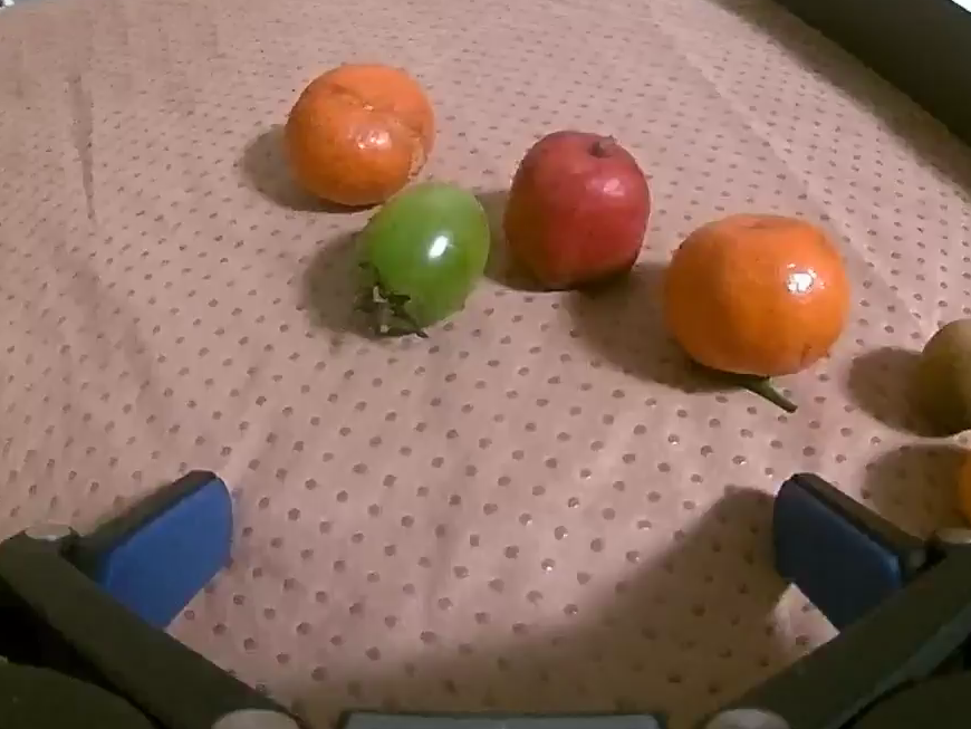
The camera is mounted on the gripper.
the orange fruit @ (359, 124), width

38 mm

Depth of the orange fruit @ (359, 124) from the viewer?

204 mm

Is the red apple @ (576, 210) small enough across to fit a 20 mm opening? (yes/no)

no

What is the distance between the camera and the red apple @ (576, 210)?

182 mm

